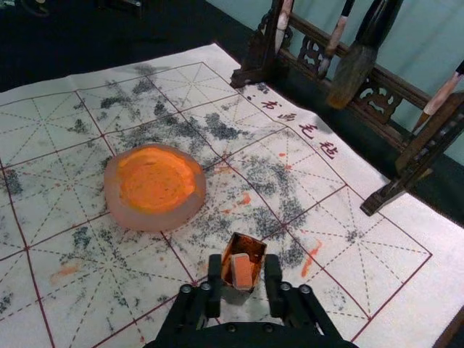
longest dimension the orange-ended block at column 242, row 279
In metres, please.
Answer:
0.020m
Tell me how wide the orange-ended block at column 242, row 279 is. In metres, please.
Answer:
0.011m
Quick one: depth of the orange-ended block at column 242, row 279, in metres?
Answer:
0.161m
